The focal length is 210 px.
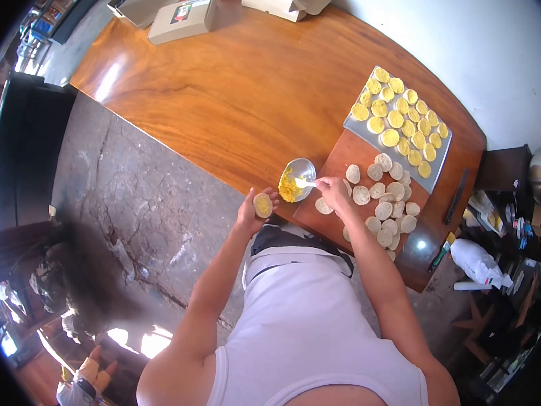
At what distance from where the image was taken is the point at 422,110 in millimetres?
612

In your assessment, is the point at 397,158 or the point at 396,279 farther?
the point at 397,158

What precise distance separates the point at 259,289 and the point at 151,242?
1.50m

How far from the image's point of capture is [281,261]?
0.48m

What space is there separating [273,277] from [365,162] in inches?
18.65

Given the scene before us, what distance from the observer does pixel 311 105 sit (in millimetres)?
618

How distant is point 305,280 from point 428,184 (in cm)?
64.0

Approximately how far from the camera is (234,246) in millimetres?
497

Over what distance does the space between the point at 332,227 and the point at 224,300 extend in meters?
0.39

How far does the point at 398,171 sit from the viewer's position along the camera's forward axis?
615 mm

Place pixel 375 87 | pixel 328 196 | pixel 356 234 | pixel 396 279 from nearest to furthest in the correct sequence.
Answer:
pixel 396 279, pixel 356 234, pixel 328 196, pixel 375 87

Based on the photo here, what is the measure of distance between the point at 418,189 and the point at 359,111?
1.214ft

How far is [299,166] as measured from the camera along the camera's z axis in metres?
0.66

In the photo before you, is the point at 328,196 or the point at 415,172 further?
the point at 415,172

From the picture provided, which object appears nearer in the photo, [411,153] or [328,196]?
[328,196]

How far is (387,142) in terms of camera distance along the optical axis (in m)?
0.62

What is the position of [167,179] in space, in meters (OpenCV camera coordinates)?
(-0.795, -0.176, 1.453)

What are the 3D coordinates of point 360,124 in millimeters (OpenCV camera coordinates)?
(310, -273, 639)

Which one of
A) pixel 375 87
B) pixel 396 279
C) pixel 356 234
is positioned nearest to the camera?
pixel 396 279

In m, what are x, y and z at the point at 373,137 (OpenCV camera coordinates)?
(0.362, -0.233, 0.648)

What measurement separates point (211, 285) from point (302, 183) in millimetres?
387

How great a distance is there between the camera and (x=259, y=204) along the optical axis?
0.59 metres

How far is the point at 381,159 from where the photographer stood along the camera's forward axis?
2.002ft
